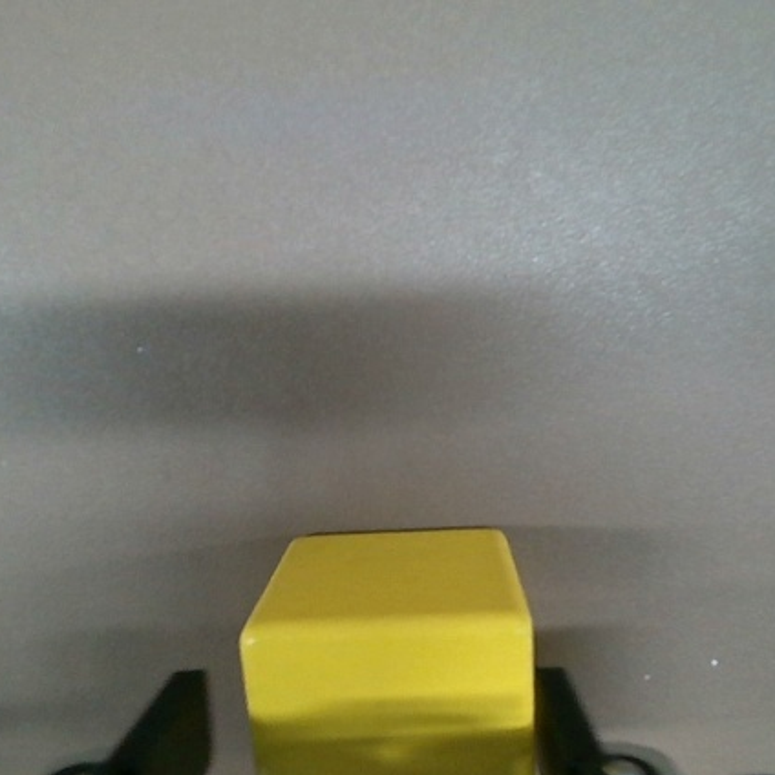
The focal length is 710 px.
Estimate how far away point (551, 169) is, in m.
0.149
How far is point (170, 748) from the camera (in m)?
0.131
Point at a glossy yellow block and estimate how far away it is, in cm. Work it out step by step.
Position in the image: (386, 644)
Edge pixels: (250, 706), (533, 695)
Size in pixels = √((533 - 250)² + (706 - 695)²) = 283 px
Actual size ≈ 4.9 cm
Depth = focal length · actual size / size in pixels = 710 · 4.9 / 283 = 12.3 cm
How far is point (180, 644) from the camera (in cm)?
17.3
